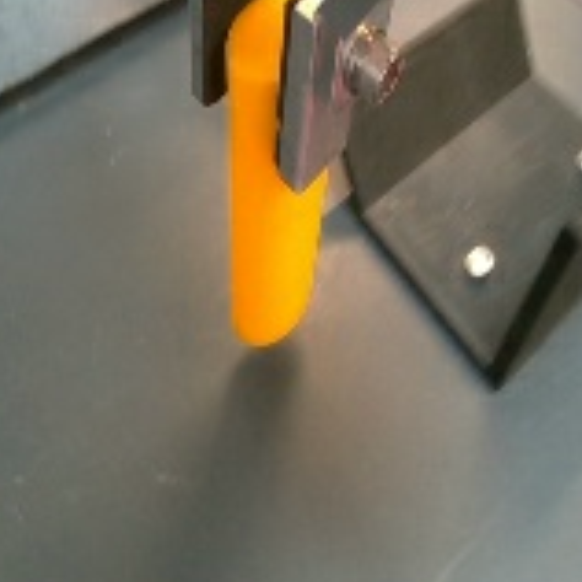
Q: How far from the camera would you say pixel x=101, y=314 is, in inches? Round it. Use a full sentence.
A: The distance between the lens and pixel x=101, y=314 is 9 in.
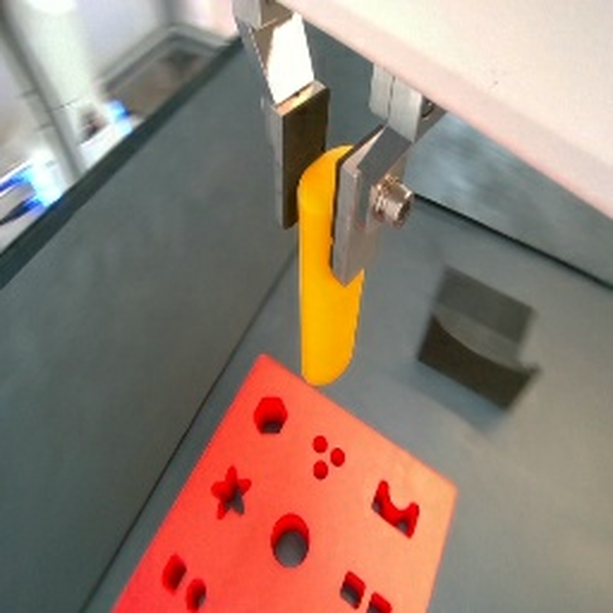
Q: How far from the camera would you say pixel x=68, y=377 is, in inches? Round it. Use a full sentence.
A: The distance between the lens and pixel x=68, y=377 is 14 in.
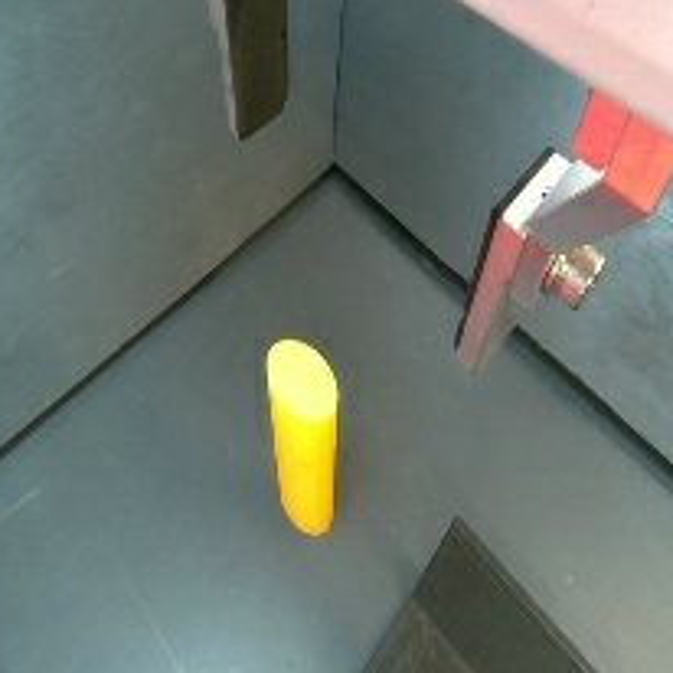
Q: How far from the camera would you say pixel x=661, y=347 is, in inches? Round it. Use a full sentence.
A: The distance between the lens and pixel x=661, y=347 is 12 in.
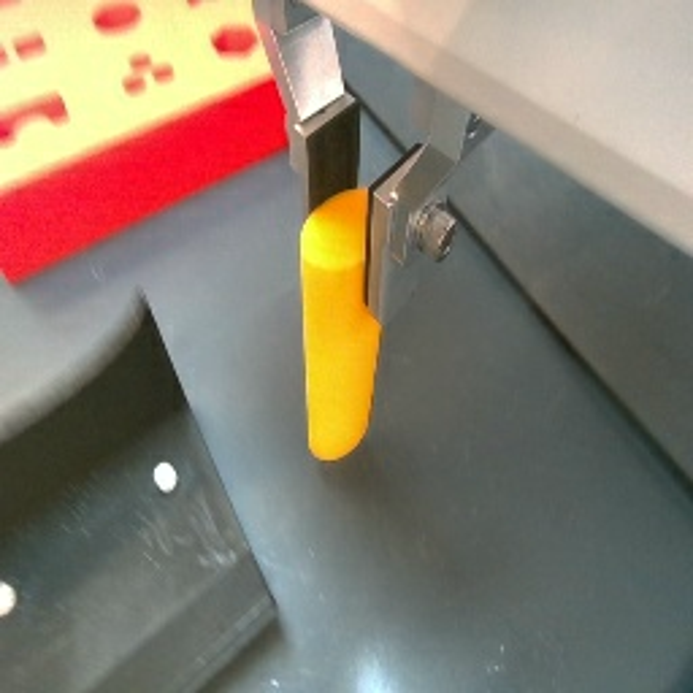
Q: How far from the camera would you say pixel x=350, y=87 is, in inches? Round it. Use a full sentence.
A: The distance between the lens and pixel x=350, y=87 is 14 in.
